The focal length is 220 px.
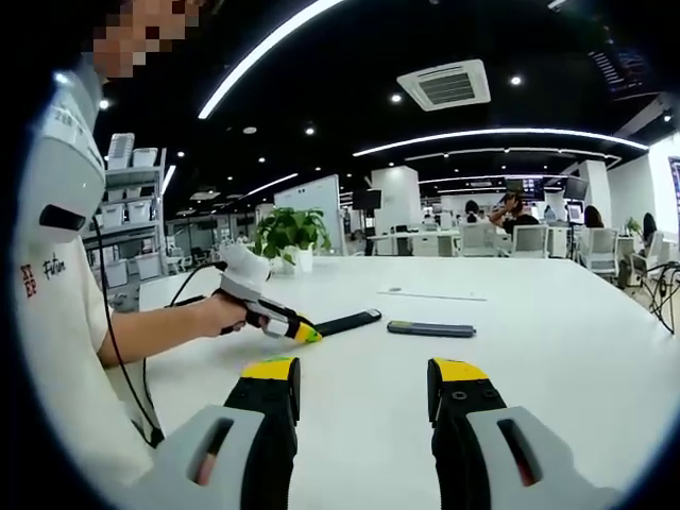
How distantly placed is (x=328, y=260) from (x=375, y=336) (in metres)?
0.933

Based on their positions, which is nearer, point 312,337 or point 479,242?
point 312,337

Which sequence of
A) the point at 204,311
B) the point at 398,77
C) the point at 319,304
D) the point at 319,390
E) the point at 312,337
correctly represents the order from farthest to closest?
the point at 398,77, the point at 319,304, the point at 312,337, the point at 204,311, the point at 319,390

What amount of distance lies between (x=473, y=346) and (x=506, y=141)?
5277 millimetres

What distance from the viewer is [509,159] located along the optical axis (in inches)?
178.35

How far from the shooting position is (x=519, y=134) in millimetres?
3175

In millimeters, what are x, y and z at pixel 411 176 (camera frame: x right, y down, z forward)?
(1345, -2124, 5357)

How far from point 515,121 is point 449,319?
419.6cm

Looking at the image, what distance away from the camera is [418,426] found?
16.1cm

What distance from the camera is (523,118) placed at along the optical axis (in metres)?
2.423

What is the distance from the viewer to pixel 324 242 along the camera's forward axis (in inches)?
40.11

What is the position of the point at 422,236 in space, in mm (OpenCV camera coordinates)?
(958, -355, 3297)

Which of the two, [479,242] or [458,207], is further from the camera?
[458,207]

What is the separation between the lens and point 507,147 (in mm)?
3852

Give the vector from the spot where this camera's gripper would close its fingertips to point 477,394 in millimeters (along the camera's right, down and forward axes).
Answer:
(36, -1, -59)

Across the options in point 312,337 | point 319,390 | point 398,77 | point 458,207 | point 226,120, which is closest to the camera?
point 319,390

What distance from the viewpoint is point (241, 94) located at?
194.4 cm

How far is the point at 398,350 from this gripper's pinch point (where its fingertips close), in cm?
20.3

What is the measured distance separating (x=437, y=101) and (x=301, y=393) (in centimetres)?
301.0

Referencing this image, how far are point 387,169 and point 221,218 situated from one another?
457.9 centimetres

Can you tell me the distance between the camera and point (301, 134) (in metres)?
3.424

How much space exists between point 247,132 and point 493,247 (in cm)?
402.0

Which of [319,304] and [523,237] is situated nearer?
[319,304]

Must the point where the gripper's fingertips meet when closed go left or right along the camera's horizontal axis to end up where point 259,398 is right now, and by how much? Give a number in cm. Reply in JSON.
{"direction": "left", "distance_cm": 5.0}

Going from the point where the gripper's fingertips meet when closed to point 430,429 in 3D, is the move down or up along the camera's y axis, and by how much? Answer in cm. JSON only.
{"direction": "down", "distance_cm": 10.1}

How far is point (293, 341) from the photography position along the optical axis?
0.356m

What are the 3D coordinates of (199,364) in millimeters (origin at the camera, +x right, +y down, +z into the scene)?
(-254, 167, 259)
